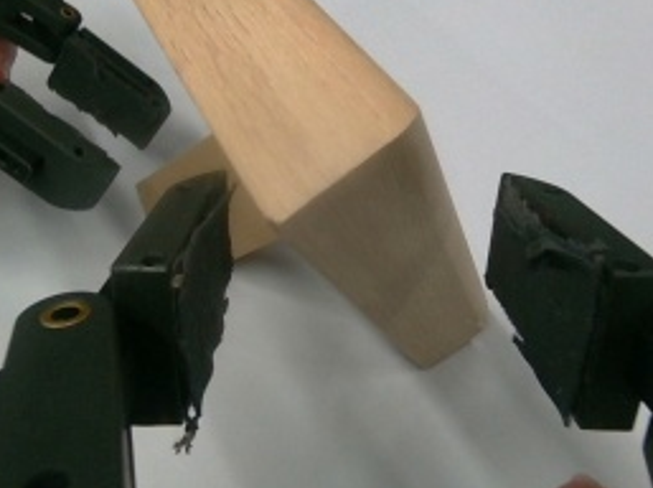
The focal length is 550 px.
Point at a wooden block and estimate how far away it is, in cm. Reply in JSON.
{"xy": [316, 123], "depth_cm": 8.6}
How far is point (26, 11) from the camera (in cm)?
17.8
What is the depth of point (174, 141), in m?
0.246
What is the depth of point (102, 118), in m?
0.191
